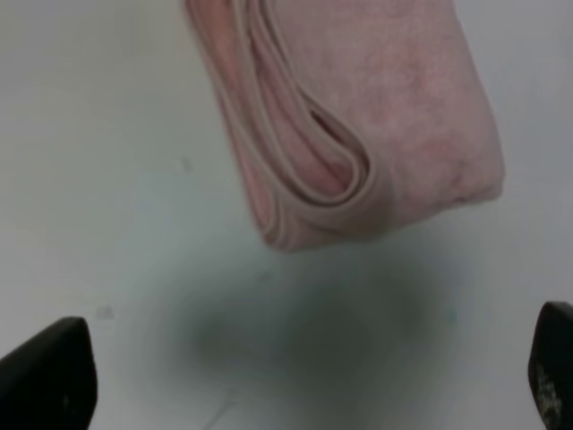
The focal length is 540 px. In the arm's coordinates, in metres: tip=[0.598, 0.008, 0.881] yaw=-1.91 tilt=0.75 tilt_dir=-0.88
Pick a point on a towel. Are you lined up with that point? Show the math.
Towel: at (358, 107)
Going straight down, the gripper lands at: (154, 346)
Error right in the picture ≈ 0.108 m
Error up in the picture ≈ 0.135 m
Picture right, in the arm's axes = (cos(yaw), sin(yaw)) = (cos(-1.91), sin(-1.91)) = (-0.333, -0.943)
Picture up, in the arm's axes = (-sin(yaw), cos(yaw)) = (0.943, -0.333)
Move = error right * picture right + error up * picture up = 0.108 * (-0.333, -0.943) + 0.135 * (0.943, -0.333) = (0.091, -0.147) m
New position = tip + move = (0.598, 0.008) + (0.091, -0.147) = (0.689, -0.139) m
Distance to move = sqrt(0.091^2 + (-0.147)^2) = 0.173 m
Lined up (within 0.02 m)? 0.173 >= 0.02, so no
